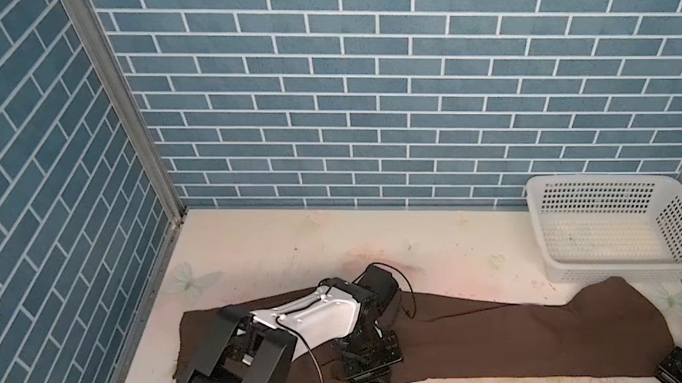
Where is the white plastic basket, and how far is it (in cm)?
(586, 228), 119.9 cm
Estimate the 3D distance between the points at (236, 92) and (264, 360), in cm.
68.7
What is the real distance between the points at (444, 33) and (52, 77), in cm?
66.0
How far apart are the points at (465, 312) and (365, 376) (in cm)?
27.2
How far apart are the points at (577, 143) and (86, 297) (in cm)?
101.2
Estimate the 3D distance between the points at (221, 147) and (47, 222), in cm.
39.4
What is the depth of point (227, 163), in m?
1.17
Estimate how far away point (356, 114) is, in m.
1.07
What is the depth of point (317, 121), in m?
1.08
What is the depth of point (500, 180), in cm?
121.3
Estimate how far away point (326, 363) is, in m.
0.93
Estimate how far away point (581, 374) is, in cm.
96.6
